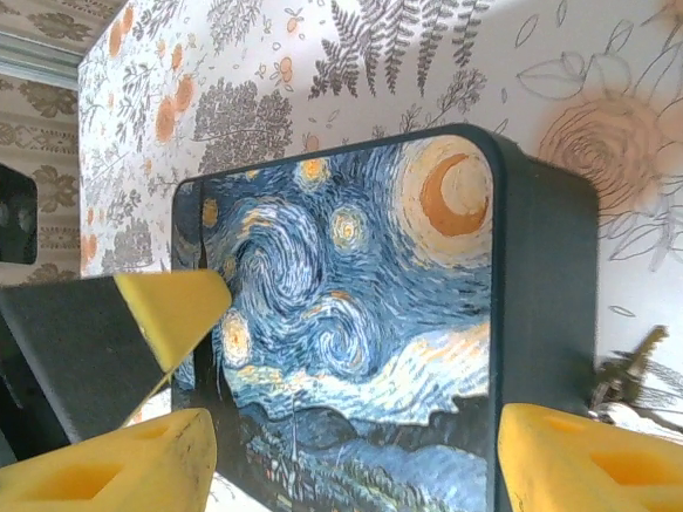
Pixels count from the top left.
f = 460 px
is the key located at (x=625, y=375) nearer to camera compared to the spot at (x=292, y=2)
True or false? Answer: true
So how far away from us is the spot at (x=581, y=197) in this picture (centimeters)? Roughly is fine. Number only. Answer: 14
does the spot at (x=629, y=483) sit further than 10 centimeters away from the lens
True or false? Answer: false
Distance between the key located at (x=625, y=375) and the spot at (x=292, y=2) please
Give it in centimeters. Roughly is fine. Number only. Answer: 27
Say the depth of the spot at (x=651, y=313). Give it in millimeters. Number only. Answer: 144
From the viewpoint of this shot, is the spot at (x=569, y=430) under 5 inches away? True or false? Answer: true
